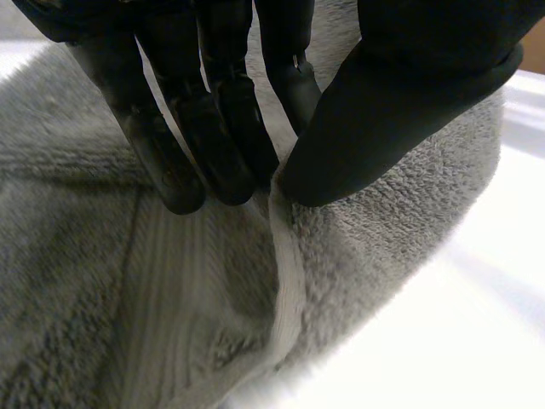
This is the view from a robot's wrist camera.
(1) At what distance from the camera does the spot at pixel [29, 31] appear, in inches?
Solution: 22.8
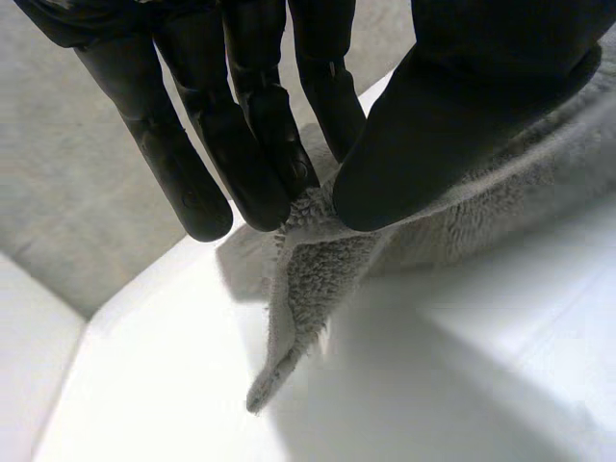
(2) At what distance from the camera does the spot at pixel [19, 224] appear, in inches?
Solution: 21.1
